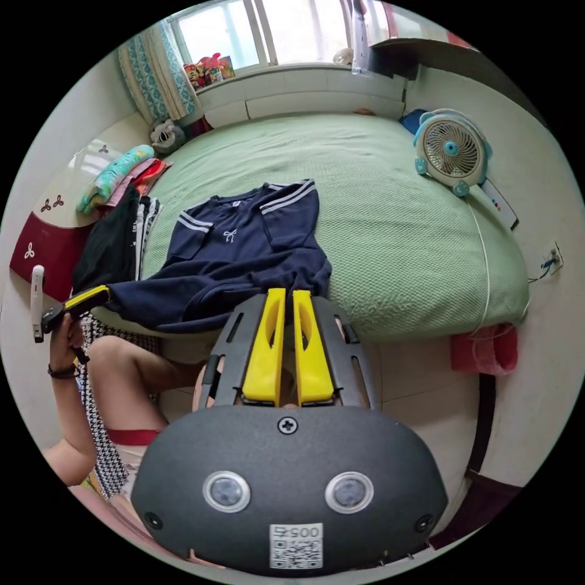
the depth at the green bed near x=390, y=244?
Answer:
0.365 m.
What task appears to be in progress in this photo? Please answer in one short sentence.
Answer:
A short-sleeved garment appears to be being handled with grippers, probably to fold or arrange it.
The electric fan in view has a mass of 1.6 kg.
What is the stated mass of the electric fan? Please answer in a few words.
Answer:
1.6 kg
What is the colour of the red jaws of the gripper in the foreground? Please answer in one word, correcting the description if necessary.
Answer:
Yellow
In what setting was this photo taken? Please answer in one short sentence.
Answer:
The photo was taken in a bedroom with a large bed beneath a window.
